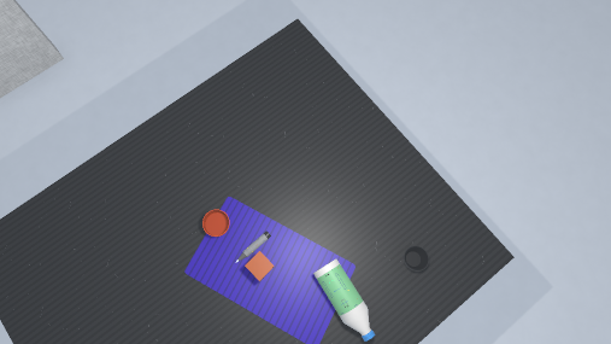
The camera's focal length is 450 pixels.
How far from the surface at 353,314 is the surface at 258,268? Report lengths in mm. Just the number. 248
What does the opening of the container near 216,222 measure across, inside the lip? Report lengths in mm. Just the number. 67
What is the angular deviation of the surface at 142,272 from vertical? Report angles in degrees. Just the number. 90
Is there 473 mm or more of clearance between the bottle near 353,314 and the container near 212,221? No
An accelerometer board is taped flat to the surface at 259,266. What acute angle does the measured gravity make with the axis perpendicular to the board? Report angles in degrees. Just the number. 0
